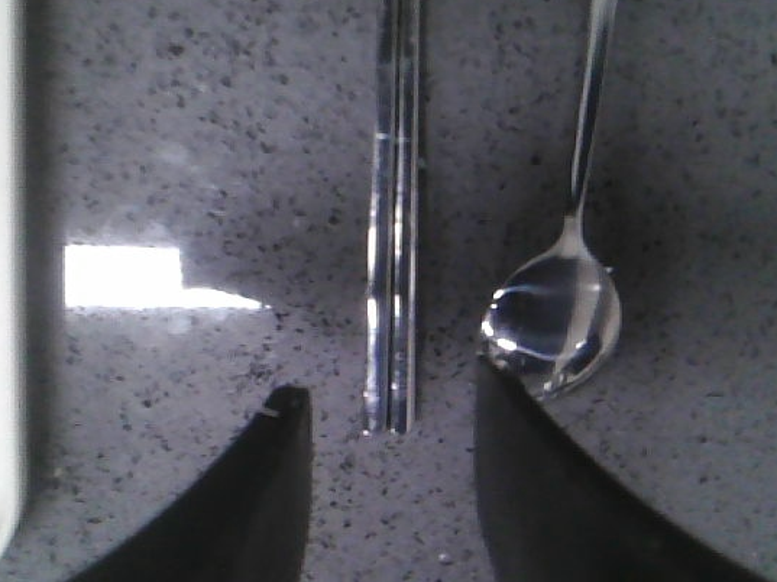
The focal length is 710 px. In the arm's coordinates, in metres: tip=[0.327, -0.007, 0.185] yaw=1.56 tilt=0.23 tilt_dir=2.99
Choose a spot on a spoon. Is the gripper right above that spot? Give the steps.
Spoon: pixel (550, 326)
Spot straight below the gripper: (388, 321)
Error right in the image: about 0.044 m
Error up in the image: about -0.003 m
Image right, in the arm's axes = (cos(yaw), sin(yaw)) = (cos(1.56), sin(1.56)) = (0.011, 1.000)
Image up, in the arm's axes = (-sin(yaw), cos(yaw)) = (-1.000, 0.011)
Move = error right * image right + error up * image up = 0.044 * (0.011, 1.000) + (-0.003) * (-1.000, 0.011) = (0.003, 0.044) m
Goal = tip + move = (0.327, -0.007) + (0.003, 0.044) = (0.330, 0.037) m
Distance to move = sqrt(0.003^2 + 0.044^2) = 0.044 m
Lined up (within 0.02 m)? 0.044 >= 0.02, so no
